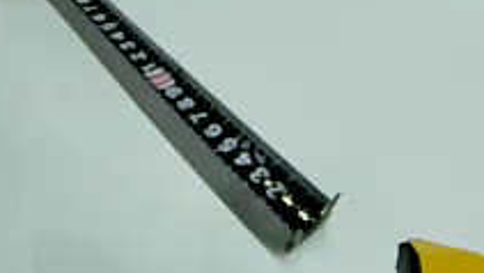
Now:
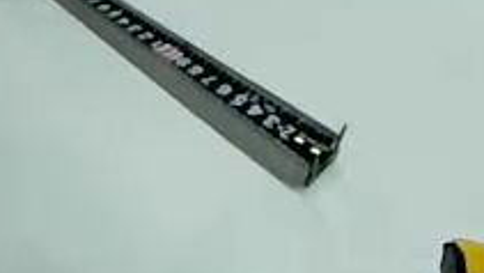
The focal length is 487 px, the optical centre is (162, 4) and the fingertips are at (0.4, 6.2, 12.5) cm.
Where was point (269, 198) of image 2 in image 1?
[251, 252]
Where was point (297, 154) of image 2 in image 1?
[281, 218]
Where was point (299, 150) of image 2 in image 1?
[285, 213]
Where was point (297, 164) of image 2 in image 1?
[280, 228]
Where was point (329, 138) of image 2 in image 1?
[320, 203]
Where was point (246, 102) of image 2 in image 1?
[235, 148]
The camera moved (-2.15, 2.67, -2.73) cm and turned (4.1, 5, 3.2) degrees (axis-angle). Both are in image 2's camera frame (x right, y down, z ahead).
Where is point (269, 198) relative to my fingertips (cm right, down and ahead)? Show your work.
Match in image 1: (251, 252)
Lens distortion: too large to triangulate
Estimated depth ≈ 18.6 cm
Right of the camera ≈ 4.4 cm
Down from the camera ≈ 8.0 cm
Offset = (right, down, depth) − fingertips = (4.4, 8.0, 18.6) − (0.4, 6.2, 12.5) = (4.0, 1.8, 6.1) cm
Between the fingers? no
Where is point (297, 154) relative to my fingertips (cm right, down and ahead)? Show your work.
Match in image 1: (281, 218)
Lens distortion: too large to triangulate
Estimated depth ≈ 19.4 cm
Right of the camera ≈ 5.7 cm
Down from the camera ≈ 6.4 cm
Offset = (right, down, depth) − fingertips = (5.7, 6.4, 19.4) − (0.4, 6.2, 12.5) = (5.3, 0.2, 6.9) cm
Between the fingers? no
